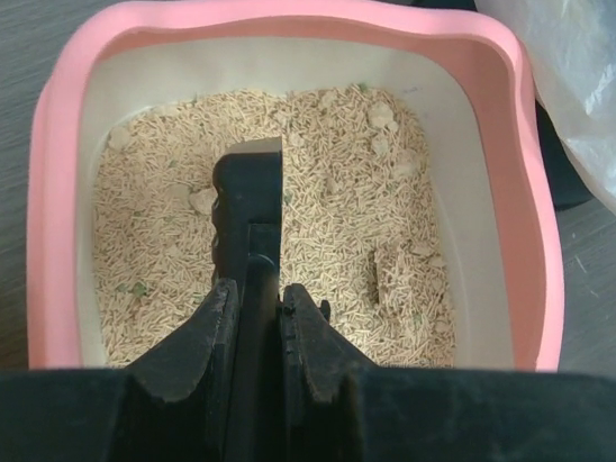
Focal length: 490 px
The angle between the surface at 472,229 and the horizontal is 85 degrees.
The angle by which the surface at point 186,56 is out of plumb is 2 degrees.
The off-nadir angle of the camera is 17 degrees.
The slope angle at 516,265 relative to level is 70 degrees.
